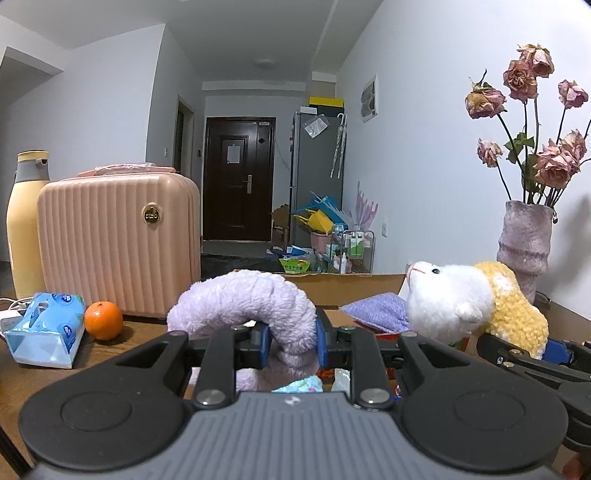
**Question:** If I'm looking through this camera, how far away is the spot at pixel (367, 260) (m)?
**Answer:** 2.10 m

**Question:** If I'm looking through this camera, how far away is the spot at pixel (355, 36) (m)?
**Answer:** 2.25 m

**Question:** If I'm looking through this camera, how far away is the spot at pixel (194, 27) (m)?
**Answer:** 2.23 m

